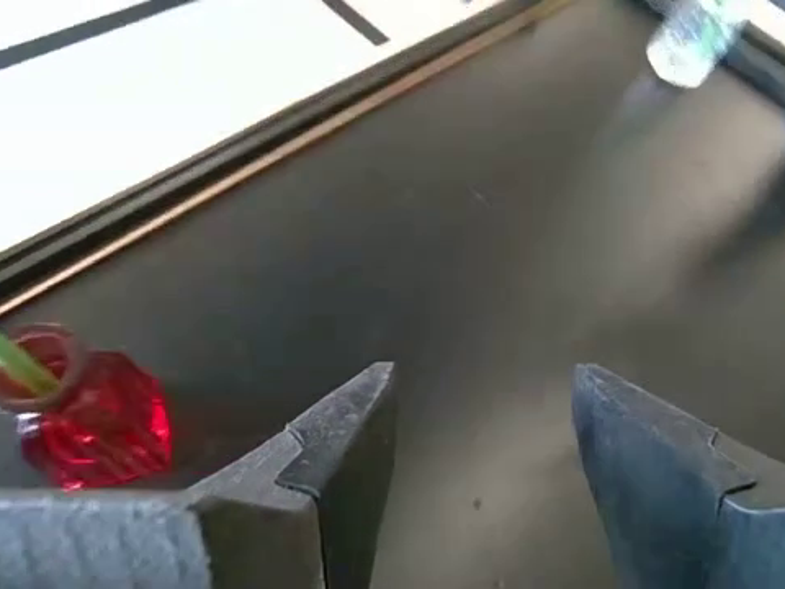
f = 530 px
the red vase at pixel [89, 416] distance along gripper axis - 4.2 inches
required lateral move for the red vase at pixel [89, 416] - Left
